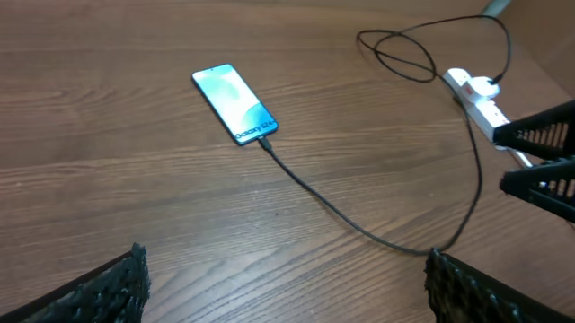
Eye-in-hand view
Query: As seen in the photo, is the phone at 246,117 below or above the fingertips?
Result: Above.
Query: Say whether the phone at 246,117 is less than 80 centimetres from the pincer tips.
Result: Yes.
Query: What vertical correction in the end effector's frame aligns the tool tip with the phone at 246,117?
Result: 6.6 centimetres down.
